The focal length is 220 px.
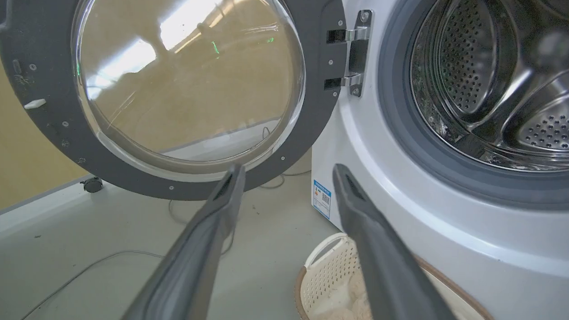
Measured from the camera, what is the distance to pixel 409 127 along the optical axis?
1.234 ft

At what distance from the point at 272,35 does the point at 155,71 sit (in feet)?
0.537

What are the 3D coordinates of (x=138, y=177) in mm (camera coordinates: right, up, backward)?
(-236, -29, -355)

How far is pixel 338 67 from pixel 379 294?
36.6 centimetres

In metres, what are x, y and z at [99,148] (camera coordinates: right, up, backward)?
(-0.270, 0.017, -0.314)

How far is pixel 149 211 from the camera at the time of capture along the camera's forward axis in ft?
2.454

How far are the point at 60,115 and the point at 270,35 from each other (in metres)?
0.299

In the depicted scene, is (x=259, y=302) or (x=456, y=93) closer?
(x=259, y=302)

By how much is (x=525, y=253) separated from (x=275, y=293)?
0.463 metres

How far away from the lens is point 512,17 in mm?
446

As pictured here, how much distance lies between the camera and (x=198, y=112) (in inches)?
13.07

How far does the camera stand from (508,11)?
0.448 m

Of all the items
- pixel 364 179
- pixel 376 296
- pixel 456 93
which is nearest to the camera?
pixel 376 296

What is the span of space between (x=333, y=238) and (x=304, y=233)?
0.749 feet

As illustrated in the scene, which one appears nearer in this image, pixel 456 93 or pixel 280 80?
pixel 280 80

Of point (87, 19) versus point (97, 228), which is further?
point (97, 228)

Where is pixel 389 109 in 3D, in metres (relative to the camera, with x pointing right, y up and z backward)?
(0.180, 0.087, -0.378)

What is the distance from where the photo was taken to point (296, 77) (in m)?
0.337

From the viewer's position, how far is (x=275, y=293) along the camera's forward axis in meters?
0.521

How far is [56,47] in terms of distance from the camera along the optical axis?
0.788 feet

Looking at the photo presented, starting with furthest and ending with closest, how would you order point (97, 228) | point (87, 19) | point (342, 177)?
1. point (97, 228)
2. point (87, 19)
3. point (342, 177)

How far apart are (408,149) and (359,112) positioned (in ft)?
0.367

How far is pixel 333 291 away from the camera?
50.3cm
